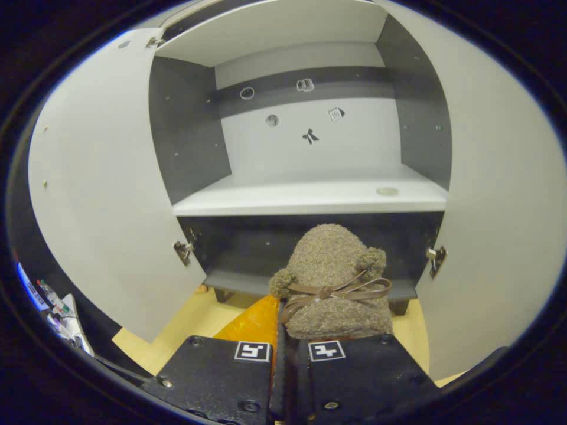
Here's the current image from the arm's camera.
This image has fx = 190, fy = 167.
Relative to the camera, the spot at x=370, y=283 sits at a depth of 9.0 centimetres.
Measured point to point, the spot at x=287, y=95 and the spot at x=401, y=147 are 34.0 centimetres apart.
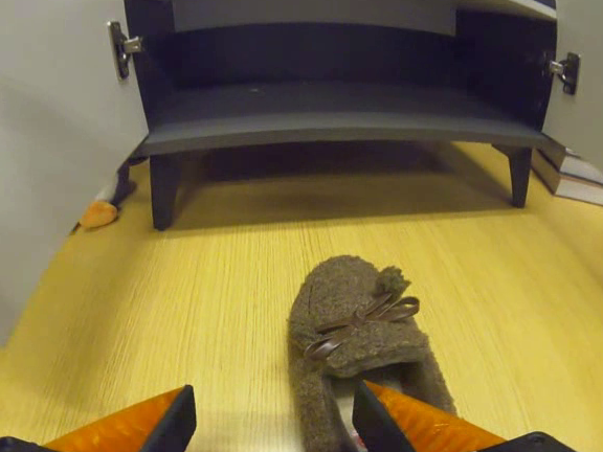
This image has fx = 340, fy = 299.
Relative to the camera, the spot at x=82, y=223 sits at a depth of 35.7 centimetres.
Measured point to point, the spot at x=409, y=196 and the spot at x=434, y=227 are 6.8 centimetres apart.
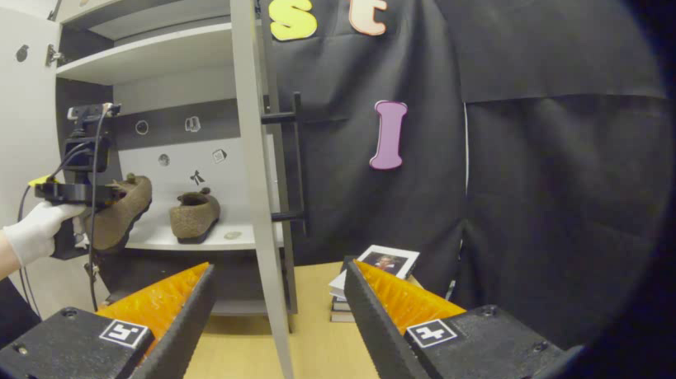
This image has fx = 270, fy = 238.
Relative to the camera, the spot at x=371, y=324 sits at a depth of 10.3 centimetres.
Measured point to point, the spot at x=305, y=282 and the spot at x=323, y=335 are 27.1 centimetres apart.
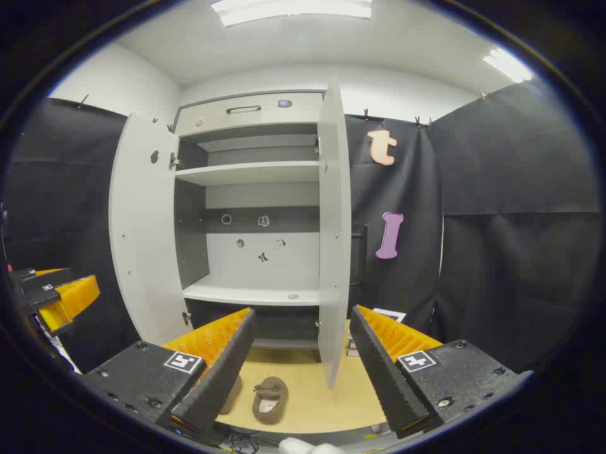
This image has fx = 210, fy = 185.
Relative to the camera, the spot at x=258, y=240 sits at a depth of 84.1 centimetres.
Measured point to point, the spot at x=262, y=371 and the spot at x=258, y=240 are 59.9 centimetres apart.
